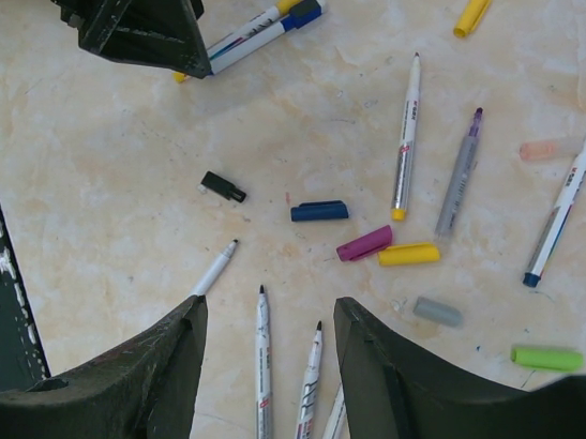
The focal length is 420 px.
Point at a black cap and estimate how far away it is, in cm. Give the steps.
Pixel: (216, 184)
Endpoints: (203, 176), (244, 199)
Apparent span = sqrt((244 - 203)^2 + (199 - 176)^2) = 47 px
Actual span ≈ 3.5 cm
Depth = focal length * actual span / apparent span = 420 * 3.5 / 47 = 31.3 cm
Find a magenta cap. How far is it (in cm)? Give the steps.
Pixel: (379, 239)
Endpoints: (339, 258), (391, 234)
Apparent span = sqrt((391 - 339)^2 + (258 - 234)^2) = 57 px
Actual span ≈ 4.0 cm
Depth = focal length * actual span / apparent span = 420 * 4.0 / 57 = 29.5 cm
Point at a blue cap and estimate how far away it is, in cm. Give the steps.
Pixel: (317, 211)
Endpoints: (290, 212), (346, 209)
Apparent span = sqrt((346 - 290)^2 + (212 - 209)^2) = 56 px
Actual span ≈ 4.0 cm
Depth = focal length * actual span / apparent span = 420 * 4.0 / 56 = 30.0 cm
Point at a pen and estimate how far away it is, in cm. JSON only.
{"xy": [551, 236], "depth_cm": 28.8}
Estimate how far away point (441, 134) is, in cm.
31.5
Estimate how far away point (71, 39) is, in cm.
36.0
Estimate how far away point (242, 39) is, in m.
0.337
